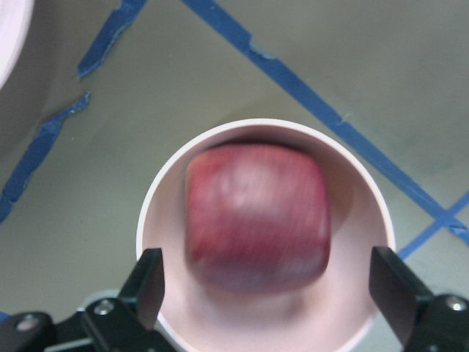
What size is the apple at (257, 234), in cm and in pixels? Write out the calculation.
Physical span ≈ 7.0 cm
Edges: (257, 144), (257, 292)
Apparent span = 292 - 144 = 148 px
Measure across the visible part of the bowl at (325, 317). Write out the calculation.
Physical span ≈ 13.1 cm
Edges: (136, 235), (393, 235)
Apparent span = 393 - 136 = 257 px
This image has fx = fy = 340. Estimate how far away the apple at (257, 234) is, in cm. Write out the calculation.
Distance = focal length × physical span / apparent span = 340 × 7.0 / 148 = 16.1 cm
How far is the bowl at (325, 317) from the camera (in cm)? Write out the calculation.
Distance = focal length × physical span / apparent span = 340 × 13.1 / 257 = 17.3 cm
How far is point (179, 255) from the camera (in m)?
0.19
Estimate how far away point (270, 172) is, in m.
0.15
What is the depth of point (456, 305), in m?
0.10
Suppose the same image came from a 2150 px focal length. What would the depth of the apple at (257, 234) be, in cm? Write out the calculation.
Distance = focal length × physical span / apparent span = 2150 × 7.0 / 148 = 101.7 cm
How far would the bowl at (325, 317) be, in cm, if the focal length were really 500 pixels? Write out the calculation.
Distance = focal length × physical span / apparent span = 500 × 13.1 / 257 = 25.5 cm
